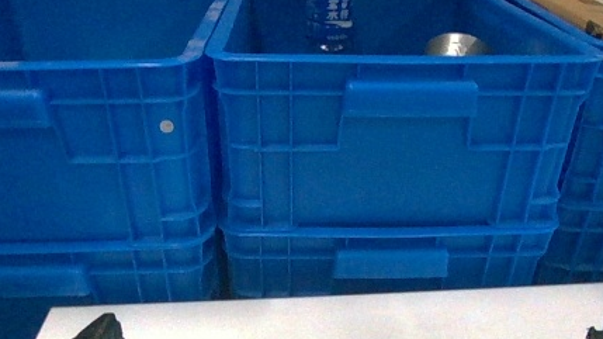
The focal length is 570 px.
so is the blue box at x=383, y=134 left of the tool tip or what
no
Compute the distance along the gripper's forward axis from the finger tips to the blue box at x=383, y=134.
about 0.357 m
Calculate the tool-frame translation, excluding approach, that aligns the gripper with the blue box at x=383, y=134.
right by 0.053 m, down by 0.114 m
